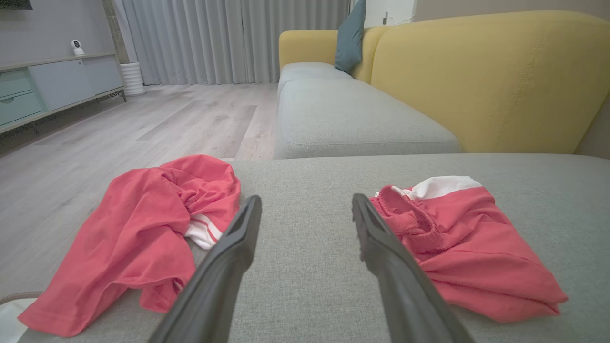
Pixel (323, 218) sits 0.31 m from the camera.
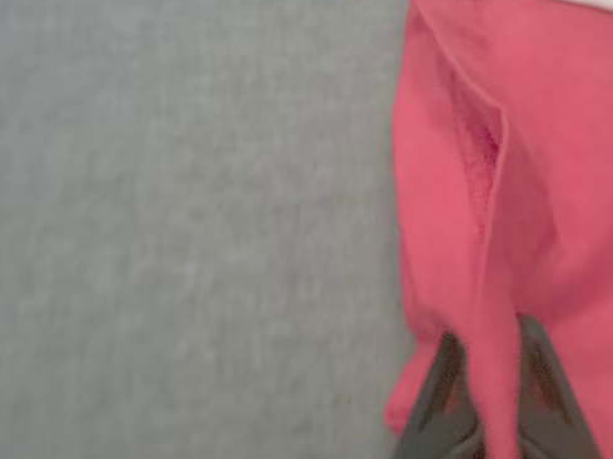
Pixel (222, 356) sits 0.12 m from the camera.
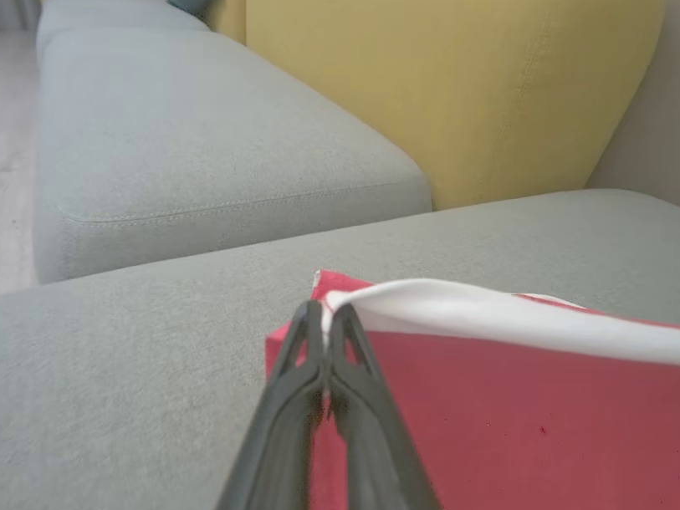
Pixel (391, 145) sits 0.71 m from the camera.
